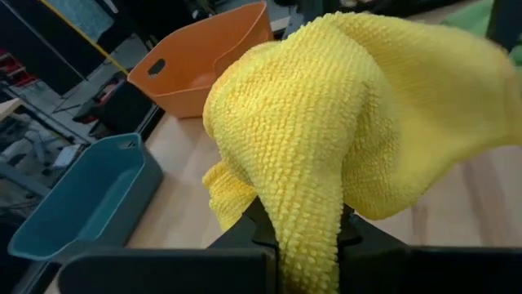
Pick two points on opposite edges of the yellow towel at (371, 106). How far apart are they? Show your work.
True size ≈ 11.9 cm
Edge pixels: (223, 227), (464, 32)
Apparent size = √((464 − 223)² + (227 − 32)²) = 310 px
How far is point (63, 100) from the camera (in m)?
3.56
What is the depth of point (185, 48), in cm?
59.7
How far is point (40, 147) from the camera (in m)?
2.80
